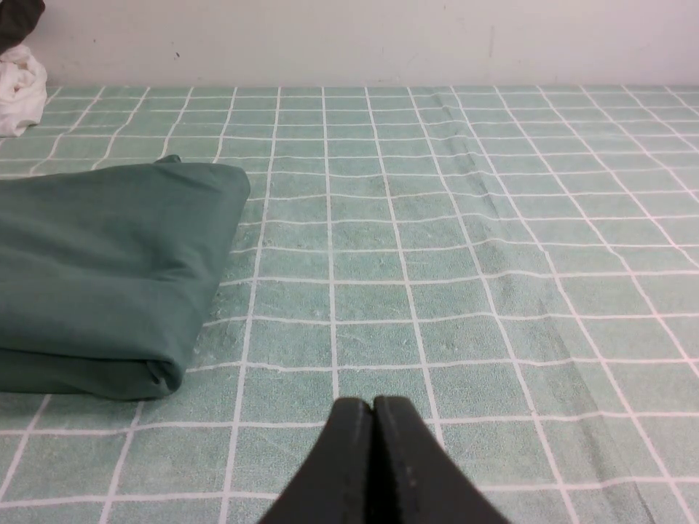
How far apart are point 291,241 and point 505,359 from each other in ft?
0.578

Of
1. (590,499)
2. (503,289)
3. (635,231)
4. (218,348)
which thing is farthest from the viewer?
(635,231)

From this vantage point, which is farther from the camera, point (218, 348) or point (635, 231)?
point (635, 231)

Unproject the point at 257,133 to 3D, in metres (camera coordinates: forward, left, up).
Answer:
(0.629, 0.087, 0.122)

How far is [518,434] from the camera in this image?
312mm

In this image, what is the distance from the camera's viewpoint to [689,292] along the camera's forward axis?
410 mm

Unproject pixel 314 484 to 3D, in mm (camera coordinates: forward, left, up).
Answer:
(85, 4, -29)

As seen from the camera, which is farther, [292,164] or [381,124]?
[381,124]

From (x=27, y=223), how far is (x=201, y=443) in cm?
18.5

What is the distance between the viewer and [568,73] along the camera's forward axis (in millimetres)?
748

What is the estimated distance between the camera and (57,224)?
1.308ft

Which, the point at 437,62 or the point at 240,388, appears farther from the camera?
the point at 437,62

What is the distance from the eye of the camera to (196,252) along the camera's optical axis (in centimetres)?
38.5

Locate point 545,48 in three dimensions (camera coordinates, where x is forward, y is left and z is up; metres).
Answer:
(0.733, -0.215, 0.235)

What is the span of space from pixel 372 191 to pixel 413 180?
39mm

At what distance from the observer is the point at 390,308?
0.395 m

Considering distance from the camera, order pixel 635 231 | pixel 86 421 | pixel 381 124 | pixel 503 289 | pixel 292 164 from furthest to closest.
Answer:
pixel 381 124
pixel 292 164
pixel 635 231
pixel 503 289
pixel 86 421

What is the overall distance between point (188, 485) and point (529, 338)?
0.200 m

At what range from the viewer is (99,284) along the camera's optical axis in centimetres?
34.1

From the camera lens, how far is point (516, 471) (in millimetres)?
293

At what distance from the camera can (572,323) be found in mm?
385

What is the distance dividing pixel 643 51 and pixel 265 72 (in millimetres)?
418
